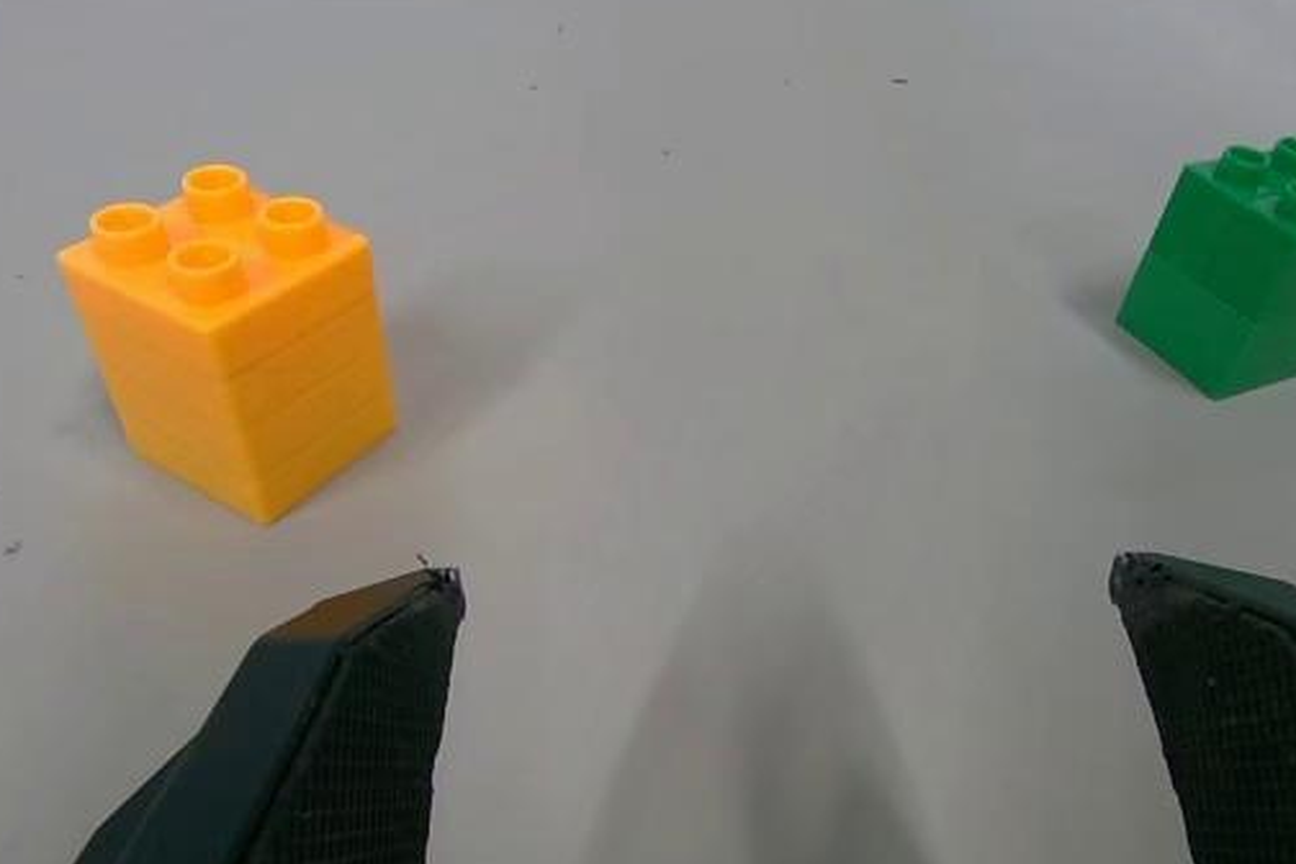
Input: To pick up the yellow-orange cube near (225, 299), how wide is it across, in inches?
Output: Roughly 1.8 in
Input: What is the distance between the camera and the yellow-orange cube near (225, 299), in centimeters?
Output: Roughly 14.2 cm
